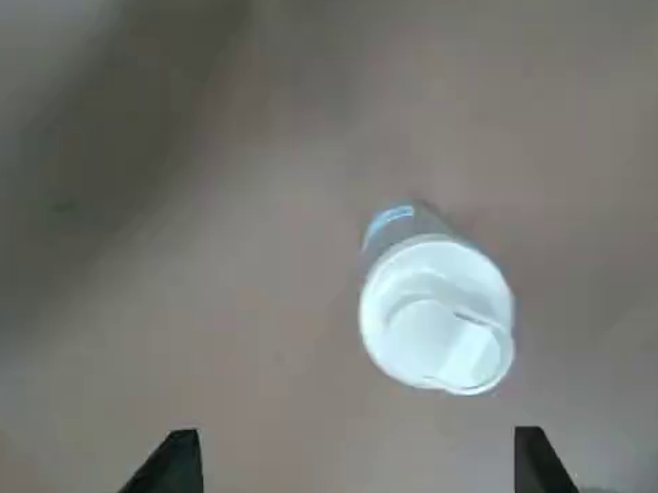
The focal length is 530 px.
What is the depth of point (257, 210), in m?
0.421
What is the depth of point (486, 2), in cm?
40.2
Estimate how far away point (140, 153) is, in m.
0.410
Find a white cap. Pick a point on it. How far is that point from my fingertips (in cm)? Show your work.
Where the fingertips would meet: pixel (362, 431), depth ~ 15.6 cm
White cap: pixel (434, 313), depth ~ 18.9 cm
Ahead = object depth - fingertip depth = 18.9 - 15.6 = 3.3 cm
Right of the fingertips ~ 2.4 cm
Down from the fingertips ~ -3.0 cm
Distance = sqrt(ahead**2 + right**2 + down**2) = sqrt(3.3**2 + 2.4**2 + (-3.0)**2) = 5.1 cm
